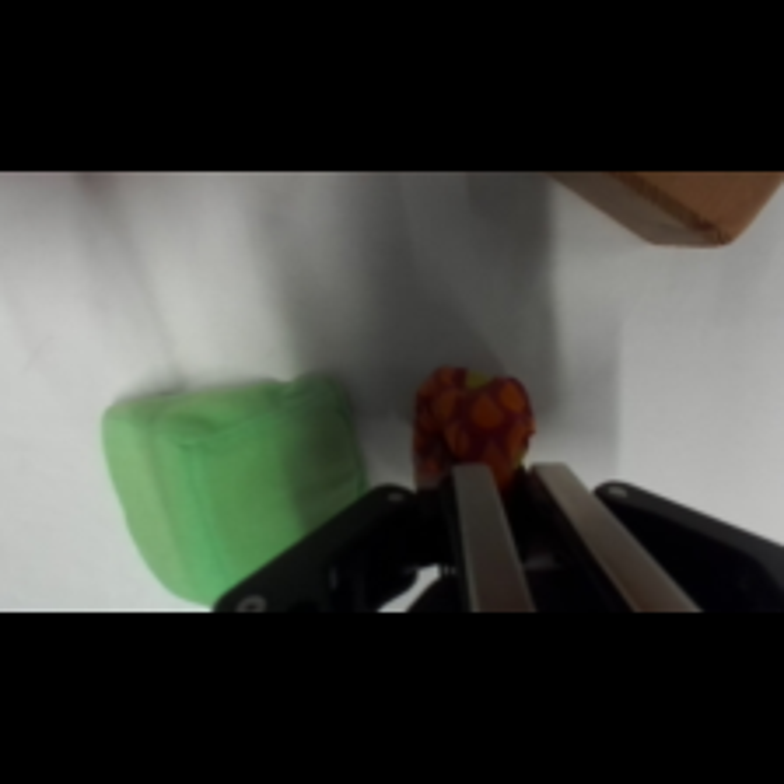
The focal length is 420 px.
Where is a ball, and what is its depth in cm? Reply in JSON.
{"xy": [470, 421], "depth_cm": 12.9}
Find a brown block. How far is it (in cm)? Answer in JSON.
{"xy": [691, 201], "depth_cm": 11.6}
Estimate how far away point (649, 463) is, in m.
0.18
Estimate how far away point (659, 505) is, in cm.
10.0
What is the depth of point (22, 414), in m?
0.18
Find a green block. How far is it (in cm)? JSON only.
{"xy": [236, 481], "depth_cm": 14.2}
